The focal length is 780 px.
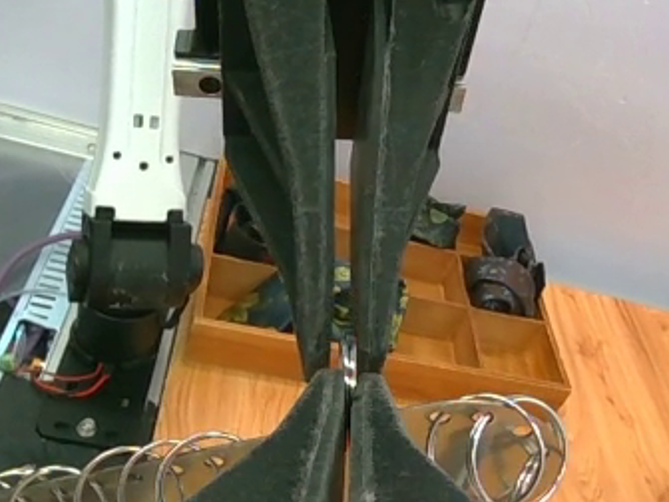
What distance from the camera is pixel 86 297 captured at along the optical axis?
54.7 centimetres

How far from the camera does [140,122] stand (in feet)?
1.72

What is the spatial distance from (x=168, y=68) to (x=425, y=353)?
36.9 centimetres

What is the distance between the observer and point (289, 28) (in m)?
0.15

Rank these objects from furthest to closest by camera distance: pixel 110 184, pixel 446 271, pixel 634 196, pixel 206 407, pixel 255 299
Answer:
pixel 634 196, pixel 446 271, pixel 255 299, pixel 206 407, pixel 110 184

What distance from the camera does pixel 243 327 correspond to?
0.64 metres

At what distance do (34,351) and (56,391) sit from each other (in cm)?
5.1

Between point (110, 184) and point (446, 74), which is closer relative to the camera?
point (446, 74)

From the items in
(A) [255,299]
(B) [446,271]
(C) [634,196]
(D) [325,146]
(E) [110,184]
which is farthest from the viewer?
(C) [634,196]

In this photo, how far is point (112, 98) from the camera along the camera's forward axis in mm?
516

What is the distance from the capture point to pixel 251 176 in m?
0.20

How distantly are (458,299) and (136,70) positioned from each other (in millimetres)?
402

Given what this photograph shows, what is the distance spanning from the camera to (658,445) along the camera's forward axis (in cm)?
74.3

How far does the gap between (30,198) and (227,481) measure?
73.2 centimetres

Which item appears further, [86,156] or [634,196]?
[634,196]

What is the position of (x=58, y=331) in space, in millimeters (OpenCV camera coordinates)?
(-226, 67, 648)

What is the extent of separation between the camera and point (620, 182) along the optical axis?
89.5 centimetres

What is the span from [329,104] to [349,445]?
2.93 inches

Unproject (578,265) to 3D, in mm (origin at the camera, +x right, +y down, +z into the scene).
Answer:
(310, 19, 969)

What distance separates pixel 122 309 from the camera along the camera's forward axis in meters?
0.57

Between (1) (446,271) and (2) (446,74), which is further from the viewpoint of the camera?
(1) (446,271)

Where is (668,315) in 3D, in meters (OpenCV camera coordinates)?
(0.411, 0.080, 0.927)

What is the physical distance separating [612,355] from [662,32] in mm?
345
